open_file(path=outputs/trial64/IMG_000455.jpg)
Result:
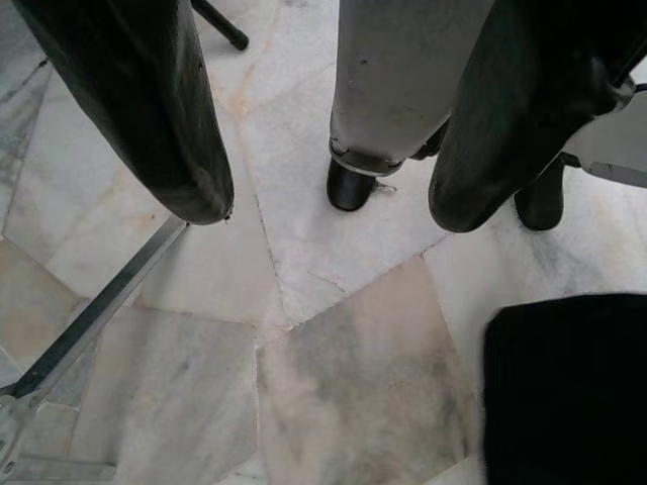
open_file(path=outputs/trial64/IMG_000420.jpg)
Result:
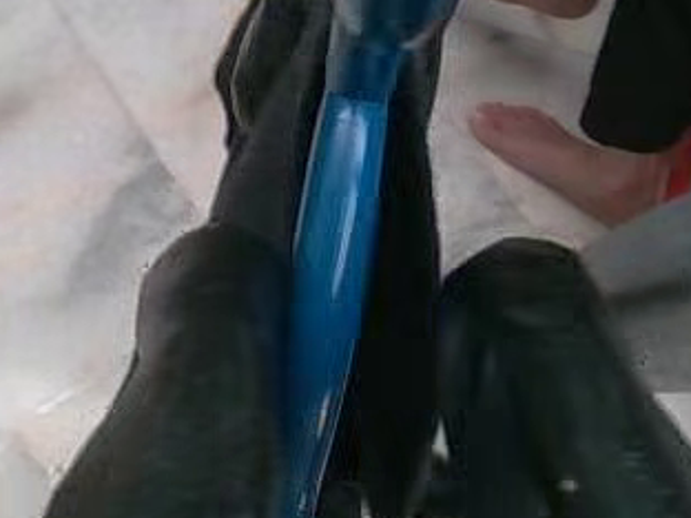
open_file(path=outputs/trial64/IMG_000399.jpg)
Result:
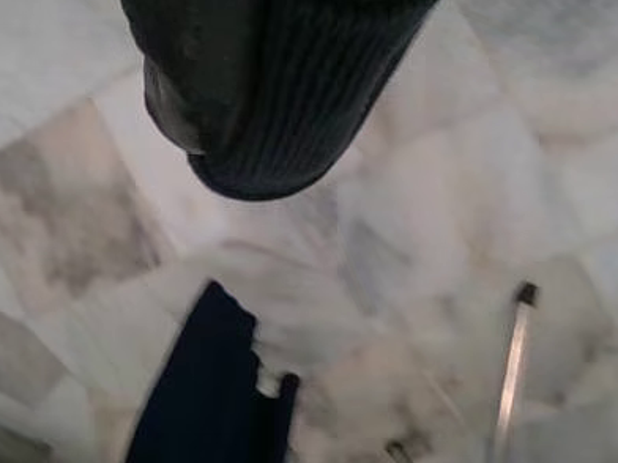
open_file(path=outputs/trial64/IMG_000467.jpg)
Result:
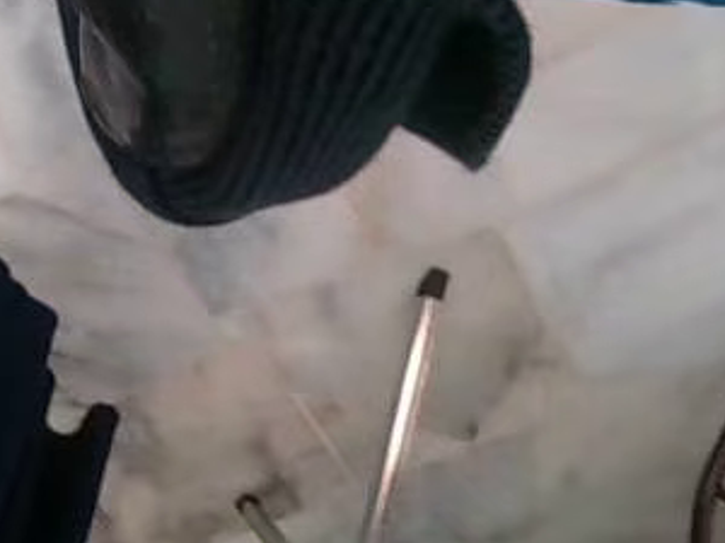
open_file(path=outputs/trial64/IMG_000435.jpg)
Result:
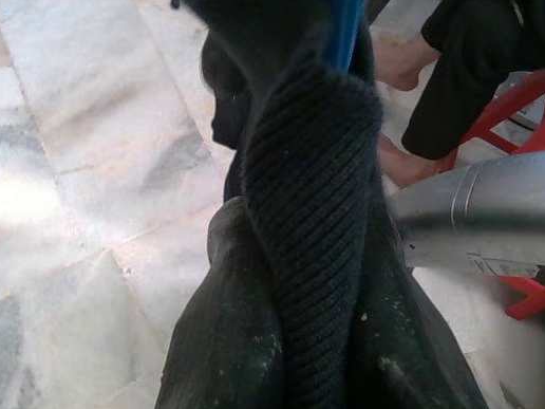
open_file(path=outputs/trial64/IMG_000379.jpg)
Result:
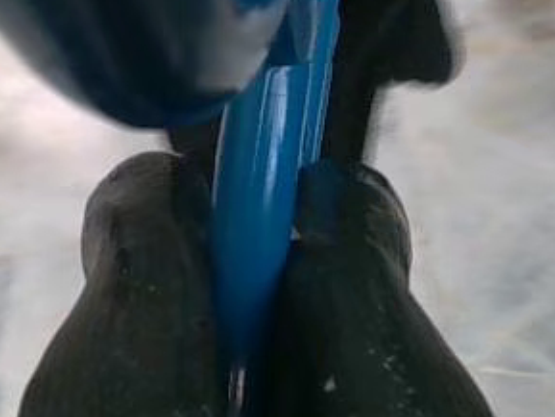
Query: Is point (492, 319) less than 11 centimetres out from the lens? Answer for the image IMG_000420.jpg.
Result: Yes
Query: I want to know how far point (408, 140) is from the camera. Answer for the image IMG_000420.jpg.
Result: About 10.1 centimetres from the camera.
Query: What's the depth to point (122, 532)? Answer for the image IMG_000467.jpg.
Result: Maybe 86.8 centimetres.
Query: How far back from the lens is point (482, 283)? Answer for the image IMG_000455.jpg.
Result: It's roughly 60.5 centimetres from the lens.
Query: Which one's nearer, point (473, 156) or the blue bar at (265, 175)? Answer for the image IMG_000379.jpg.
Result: Closer: the blue bar at (265, 175)
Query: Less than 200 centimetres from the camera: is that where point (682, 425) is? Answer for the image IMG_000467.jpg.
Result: Yes
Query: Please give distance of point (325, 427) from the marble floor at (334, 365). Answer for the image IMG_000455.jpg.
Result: Around 9.3 centimetres.
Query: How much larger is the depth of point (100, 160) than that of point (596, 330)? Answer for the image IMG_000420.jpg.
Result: Looks like 87.2 centimetres.
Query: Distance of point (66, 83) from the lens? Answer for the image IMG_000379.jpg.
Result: Its depth is about 7.0 centimetres.
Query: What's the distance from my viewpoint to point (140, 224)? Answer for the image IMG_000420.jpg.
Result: It's 92.8 centimetres away.
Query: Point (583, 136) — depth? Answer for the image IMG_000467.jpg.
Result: Close to 99.2 centimetres.
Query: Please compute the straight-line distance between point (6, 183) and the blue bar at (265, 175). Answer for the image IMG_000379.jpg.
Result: Looks like 79.7 centimetres.
